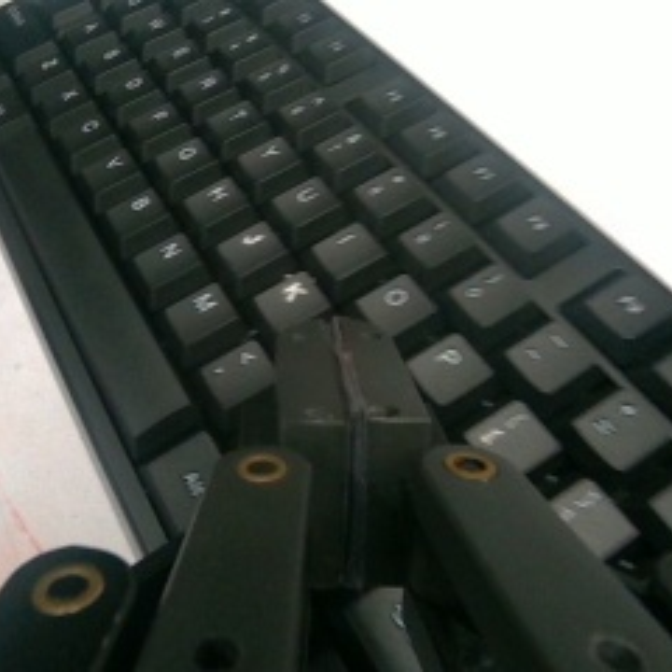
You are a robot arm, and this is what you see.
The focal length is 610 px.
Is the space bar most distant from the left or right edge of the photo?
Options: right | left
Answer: right
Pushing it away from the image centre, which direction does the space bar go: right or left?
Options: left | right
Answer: left
